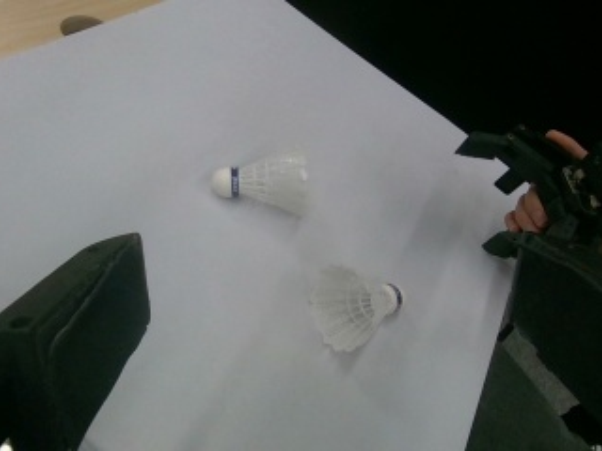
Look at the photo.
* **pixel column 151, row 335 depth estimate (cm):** 27.4
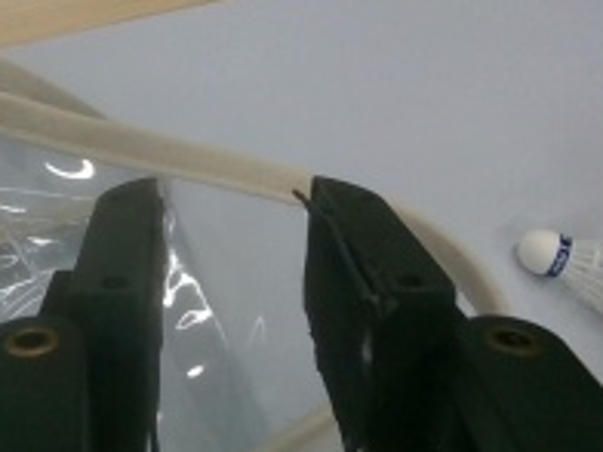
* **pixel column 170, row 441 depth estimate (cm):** 29.4
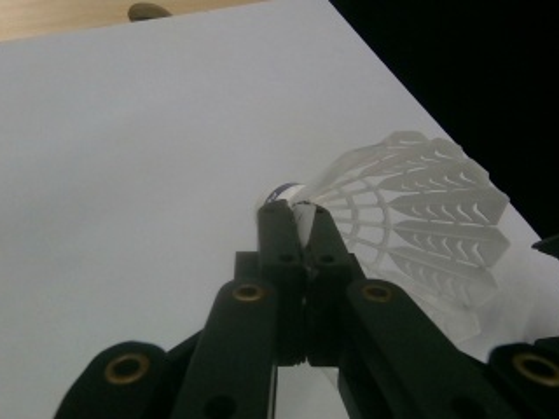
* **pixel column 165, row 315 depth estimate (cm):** 23.5
